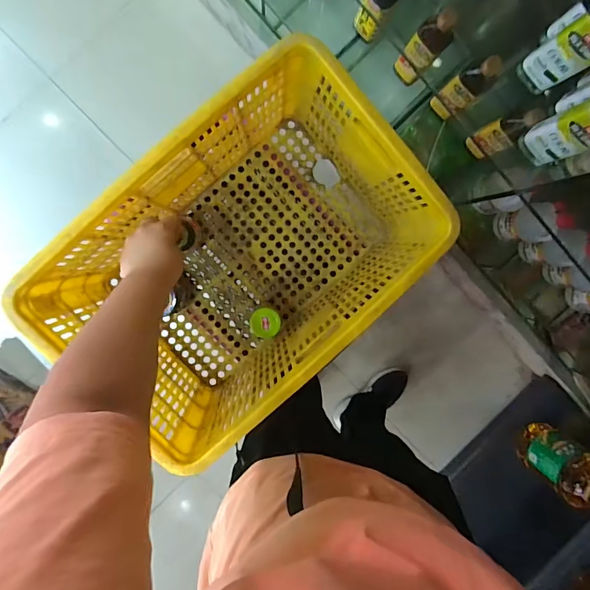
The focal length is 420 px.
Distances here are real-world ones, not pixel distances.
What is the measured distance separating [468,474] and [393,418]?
0.986ft

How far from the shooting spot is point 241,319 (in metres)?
0.907

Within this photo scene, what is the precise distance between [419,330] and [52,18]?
1604 mm

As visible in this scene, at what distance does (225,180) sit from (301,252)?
0.706 feet

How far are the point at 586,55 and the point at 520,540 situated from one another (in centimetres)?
132.7

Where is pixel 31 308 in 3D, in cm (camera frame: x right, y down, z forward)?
(-36.6, 1.8, 60.5)

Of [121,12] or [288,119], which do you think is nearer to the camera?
[288,119]

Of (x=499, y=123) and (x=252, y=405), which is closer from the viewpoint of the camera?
(x=252, y=405)

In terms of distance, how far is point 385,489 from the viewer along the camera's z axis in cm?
56.9

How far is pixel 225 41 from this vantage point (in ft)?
4.294

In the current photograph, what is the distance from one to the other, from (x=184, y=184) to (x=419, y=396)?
112.5 cm

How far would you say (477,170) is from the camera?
1031 mm

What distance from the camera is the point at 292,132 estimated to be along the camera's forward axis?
2.834 ft

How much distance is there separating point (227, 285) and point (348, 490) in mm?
488

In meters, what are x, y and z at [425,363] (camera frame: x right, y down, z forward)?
(0.464, 0.242, 1.470)

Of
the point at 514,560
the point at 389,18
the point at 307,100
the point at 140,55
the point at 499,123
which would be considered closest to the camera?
the point at 307,100

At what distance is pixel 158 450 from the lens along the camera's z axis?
602 mm

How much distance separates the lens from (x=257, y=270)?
0.896 meters

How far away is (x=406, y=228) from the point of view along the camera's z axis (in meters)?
0.737

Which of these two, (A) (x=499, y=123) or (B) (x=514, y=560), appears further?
(B) (x=514, y=560)

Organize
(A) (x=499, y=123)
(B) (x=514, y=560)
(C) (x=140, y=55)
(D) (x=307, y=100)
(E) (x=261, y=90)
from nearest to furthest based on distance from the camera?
(E) (x=261, y=90), (D) (x=307, y=100), (A) (x=499, y=123), (B) (x=514, y=560), (C) (x=140, y=55)

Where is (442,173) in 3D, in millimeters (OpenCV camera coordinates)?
(408, -335, 1126)

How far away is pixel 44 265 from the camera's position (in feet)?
1.901
